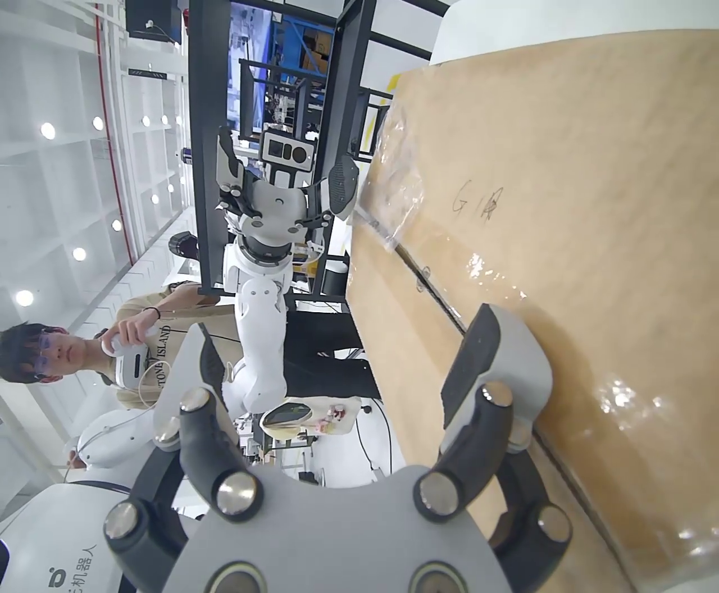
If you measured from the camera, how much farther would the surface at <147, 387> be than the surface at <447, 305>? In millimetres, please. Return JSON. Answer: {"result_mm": 676}
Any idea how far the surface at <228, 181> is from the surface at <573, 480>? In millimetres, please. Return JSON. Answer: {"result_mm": 287}
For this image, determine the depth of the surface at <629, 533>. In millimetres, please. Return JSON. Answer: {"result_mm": 60}
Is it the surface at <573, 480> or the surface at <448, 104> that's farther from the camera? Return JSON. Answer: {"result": "surface at <448, 104>"}
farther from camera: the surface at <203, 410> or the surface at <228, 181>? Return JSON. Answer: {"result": "surface at <228, 181>"}
